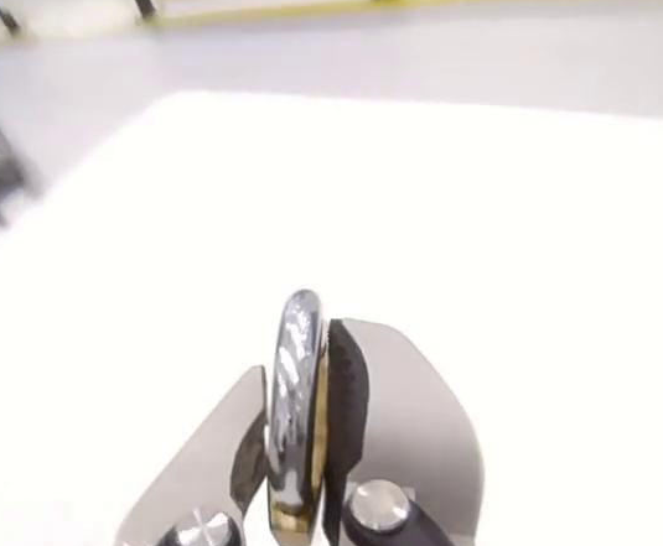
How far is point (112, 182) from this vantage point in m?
0.56

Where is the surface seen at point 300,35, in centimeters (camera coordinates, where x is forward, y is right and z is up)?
(246.6, -12.0, 90.2)

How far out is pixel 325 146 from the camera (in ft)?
1.60

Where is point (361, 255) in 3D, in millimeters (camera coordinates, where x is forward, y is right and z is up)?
(381, 19, 10)

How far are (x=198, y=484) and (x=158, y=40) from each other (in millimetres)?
3163

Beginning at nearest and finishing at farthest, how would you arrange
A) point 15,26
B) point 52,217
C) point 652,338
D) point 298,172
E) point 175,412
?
point 652,338 → point 175,412 → point 298,172 → point 52,217 → point 15,26

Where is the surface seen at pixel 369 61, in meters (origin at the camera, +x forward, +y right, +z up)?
(2.116, 0.127, 0.690)

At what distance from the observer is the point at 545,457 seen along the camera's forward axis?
0.25 m

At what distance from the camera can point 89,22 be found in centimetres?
352.8

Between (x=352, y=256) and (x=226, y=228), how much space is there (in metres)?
0.12

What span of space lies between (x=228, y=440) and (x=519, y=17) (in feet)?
6.89

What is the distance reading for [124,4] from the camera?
3352 millimetres

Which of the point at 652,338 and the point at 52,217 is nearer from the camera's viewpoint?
the point at 652,338

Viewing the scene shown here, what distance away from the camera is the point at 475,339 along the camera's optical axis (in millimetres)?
305

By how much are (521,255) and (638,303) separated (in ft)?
0.23

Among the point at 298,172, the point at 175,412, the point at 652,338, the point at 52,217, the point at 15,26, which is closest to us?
the point at 652,338

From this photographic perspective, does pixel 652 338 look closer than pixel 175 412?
Yes

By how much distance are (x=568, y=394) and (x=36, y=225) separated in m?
0.49

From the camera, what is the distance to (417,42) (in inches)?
82.10

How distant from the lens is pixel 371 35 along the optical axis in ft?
7.35

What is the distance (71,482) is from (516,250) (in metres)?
0.28

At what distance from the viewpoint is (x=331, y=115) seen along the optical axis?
0.52 metres
